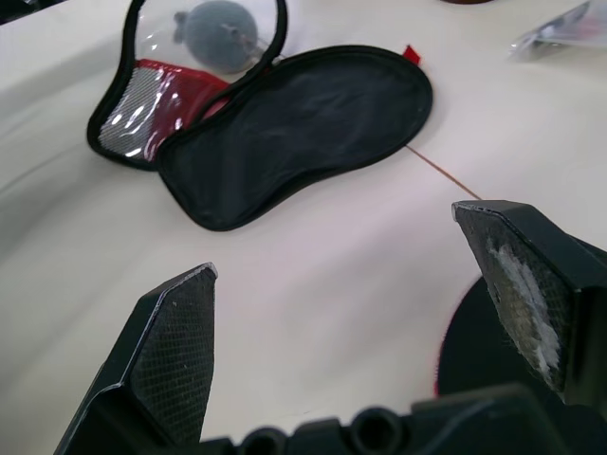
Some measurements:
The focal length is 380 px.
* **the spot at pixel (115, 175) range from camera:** 32.5 centimeters
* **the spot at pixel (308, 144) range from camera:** 32.6 centimeters
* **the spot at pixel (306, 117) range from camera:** 34.9 centimeters
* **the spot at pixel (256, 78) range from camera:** 38.3 centimeters
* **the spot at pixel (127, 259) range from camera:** 27.5 centimeters
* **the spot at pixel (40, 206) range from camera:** 31.4 centimeters
